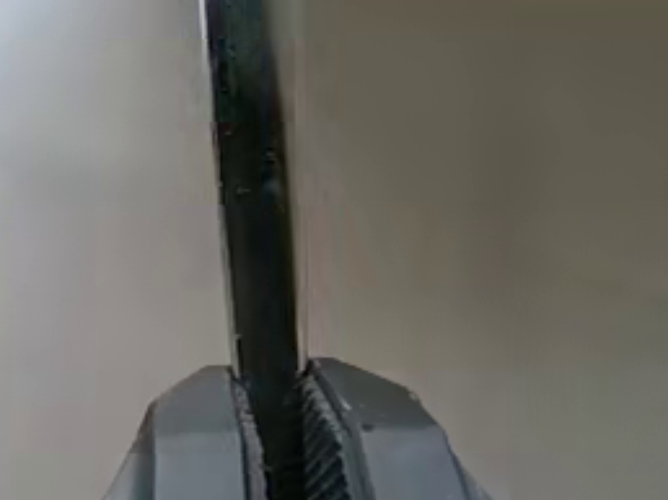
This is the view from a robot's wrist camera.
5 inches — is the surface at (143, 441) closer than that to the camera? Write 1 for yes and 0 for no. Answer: 1
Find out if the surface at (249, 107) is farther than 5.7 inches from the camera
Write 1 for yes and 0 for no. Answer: 0
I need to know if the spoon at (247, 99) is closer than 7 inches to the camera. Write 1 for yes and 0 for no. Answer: 1
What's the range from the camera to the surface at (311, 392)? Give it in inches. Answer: That's 3.4 inches.
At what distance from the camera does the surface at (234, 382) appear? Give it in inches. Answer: Depth: 3.6 inches.
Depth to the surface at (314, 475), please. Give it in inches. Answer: It's about 3.4 inches away.
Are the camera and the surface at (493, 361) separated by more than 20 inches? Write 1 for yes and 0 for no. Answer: 0
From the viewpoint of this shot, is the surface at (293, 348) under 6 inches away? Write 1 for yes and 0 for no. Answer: 1
